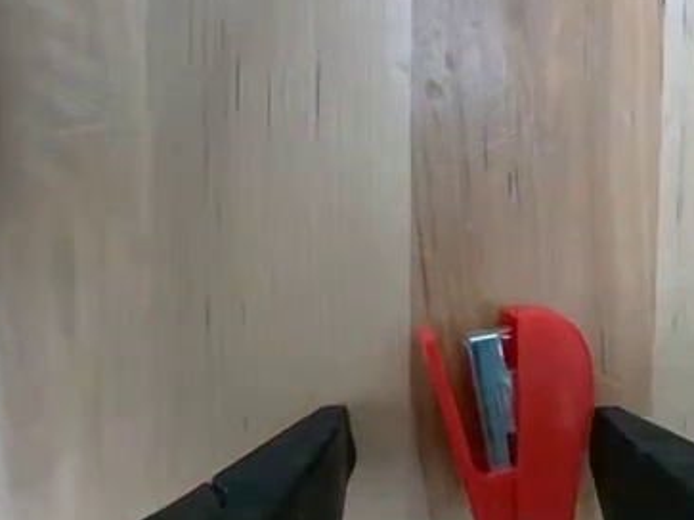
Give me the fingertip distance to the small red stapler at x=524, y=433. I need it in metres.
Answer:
roughly 0.014 m
